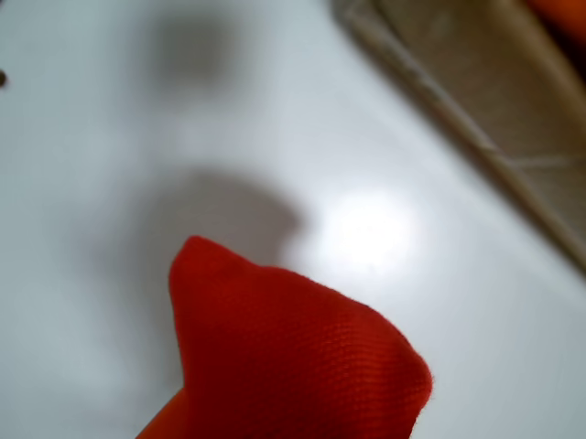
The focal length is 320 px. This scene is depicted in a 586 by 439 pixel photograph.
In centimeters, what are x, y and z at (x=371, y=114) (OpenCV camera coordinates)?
(3.7, -5.0, 14.6)

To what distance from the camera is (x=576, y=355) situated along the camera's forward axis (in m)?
0.192

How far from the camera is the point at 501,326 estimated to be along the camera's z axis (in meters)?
0.185

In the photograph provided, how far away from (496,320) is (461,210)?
74mm

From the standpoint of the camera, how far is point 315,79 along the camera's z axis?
0.461 ft

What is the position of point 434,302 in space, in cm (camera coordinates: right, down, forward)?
(8.0, 4.4, 17.7)

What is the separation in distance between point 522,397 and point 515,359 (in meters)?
0.029

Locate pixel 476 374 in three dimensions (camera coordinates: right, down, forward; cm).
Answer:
(11.2, 9.1, 19.3)

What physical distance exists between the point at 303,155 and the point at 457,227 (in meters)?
0.088

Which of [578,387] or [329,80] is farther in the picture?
[578,387]

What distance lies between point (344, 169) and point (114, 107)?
0.359ft

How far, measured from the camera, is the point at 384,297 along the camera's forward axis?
17.5cm

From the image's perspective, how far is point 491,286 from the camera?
17.7 centimetres

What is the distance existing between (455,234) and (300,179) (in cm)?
8.6

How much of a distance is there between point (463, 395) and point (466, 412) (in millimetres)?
14

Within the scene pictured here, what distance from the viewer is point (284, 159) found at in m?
0.151

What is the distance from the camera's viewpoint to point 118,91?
5.63 inches

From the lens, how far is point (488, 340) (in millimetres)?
187

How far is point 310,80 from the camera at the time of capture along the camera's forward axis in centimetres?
14.0
